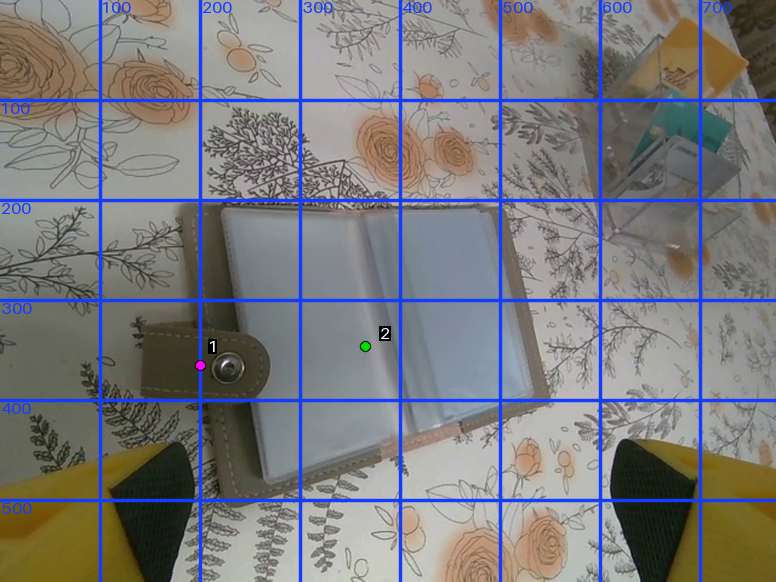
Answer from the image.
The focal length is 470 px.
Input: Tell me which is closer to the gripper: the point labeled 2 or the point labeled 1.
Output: The point labeled 1.
